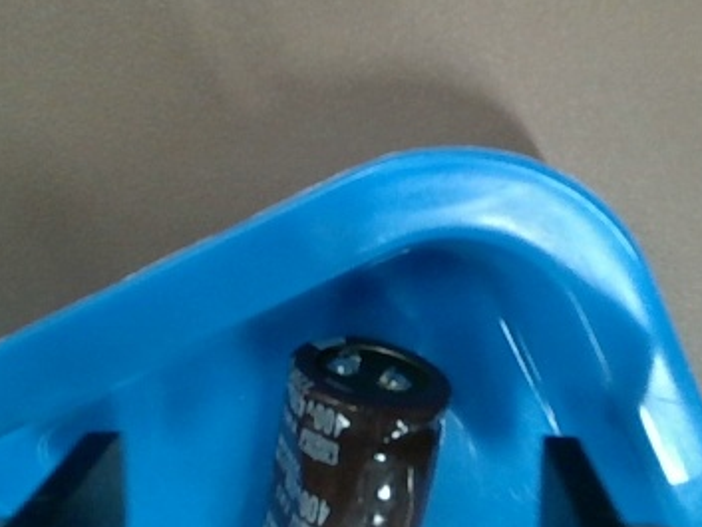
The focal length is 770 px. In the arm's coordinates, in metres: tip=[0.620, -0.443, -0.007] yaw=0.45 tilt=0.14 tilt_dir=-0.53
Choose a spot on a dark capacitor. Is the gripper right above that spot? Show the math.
Dark capacitor: at (345, 502)
Where the gripper would land: (331, 482)
Gap right in the image ≈ 0.002 m
Gap up in the image ≈ 0.016 m (measured in the arm's xy plane; from this camera angle, the point appears below the landing spot)
Image right, in the arm's axes = (cos(yaw), sin(yaw)) = (cos(0.45), sin(0.45)) = (0.900, 0.435)
Image up, in the arm's axes = (-sin(yaw), cos(yaw)) = (-0.435, 0.900)
Move = gap right · image right + gap up · image up = 0.002 · (0.900, 0.435) + 0.016 · (-0.435, 0.900) = (-0.005, 0.015) m
Target = tip + move = (0.620, -0.443) + (-0.005, 0.015) = (0.615, -0.428) m
Length of the move = √((-0.005)² + 0.015²) = 0.016 m
Lined up (within 0.02 m)? 0.016 < 0.02, so yes
